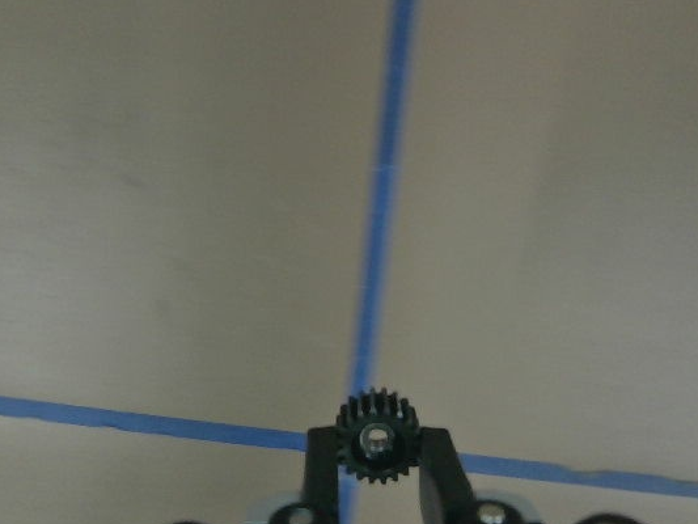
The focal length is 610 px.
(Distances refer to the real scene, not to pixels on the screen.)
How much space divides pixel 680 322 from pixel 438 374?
115 millimetres

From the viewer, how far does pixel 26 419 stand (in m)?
0.287

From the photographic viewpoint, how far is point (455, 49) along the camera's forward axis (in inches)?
9.98

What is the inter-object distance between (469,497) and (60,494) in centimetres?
24.9

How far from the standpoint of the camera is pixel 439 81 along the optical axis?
25.7 centimetres

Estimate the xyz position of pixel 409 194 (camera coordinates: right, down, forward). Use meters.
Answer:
(0.026, -0.030, 0.268)

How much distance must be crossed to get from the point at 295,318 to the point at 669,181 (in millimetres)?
178

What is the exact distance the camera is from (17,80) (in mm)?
249

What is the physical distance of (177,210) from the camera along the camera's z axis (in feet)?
0.870

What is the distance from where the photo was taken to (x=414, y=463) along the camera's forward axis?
0.499 ft

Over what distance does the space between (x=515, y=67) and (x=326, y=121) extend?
8.2cm

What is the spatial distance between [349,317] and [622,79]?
0.515ft

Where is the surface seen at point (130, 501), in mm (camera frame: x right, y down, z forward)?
(-108, 118, 300)

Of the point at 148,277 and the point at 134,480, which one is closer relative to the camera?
the point at 148,277

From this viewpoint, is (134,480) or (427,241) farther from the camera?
(134,480)

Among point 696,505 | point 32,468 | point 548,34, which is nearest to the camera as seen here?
point 548,34

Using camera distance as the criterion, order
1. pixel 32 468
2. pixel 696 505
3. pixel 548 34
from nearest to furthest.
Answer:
pixel 548 34, pixel 32 468, pixel 696 505

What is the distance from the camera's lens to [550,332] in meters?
0.287

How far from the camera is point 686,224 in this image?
0.908 ft

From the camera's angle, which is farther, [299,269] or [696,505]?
[696,505]

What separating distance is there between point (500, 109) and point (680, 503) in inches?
8.64

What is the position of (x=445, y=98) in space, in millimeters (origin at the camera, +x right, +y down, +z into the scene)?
(41, -69, 258)

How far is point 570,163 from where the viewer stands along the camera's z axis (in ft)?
0.878
